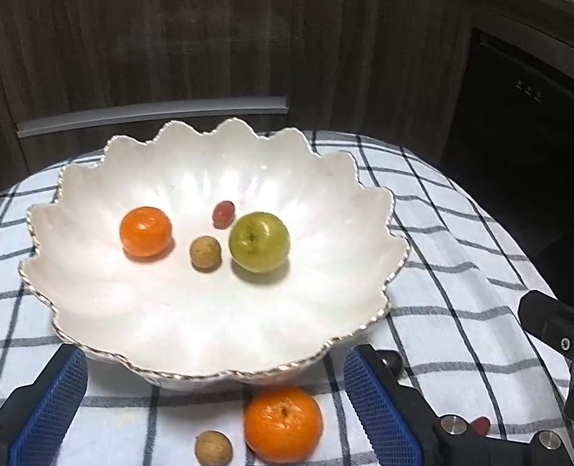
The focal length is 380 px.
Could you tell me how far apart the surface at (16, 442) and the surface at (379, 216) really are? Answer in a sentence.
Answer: distance from the surface at (16, 442) to the surface at (379, 216) is roughly 0.283 m
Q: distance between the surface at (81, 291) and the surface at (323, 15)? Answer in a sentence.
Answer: Taking depth into account, the surface at (81, 291) and the surface at (323, 15) are 0.655 m apart.
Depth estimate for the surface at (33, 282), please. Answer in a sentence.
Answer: From the viewpoint of this photo, the surface at (33, 282) is 0.195 m away.
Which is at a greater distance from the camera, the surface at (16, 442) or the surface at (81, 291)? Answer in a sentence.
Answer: Looking at the surface at (16, 442) and the surface at (81, 291), the one further back is the surface at (81, 291).
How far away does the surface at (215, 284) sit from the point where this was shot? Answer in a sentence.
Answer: The camera's distance to the surface at (215, 284) comes out to 0.291 m.
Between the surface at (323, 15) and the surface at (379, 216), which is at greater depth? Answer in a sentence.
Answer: Between the surface at (323, 15) and the surface at (379, 216), the greater distance from the camera belongs to the surface at (323, 15).
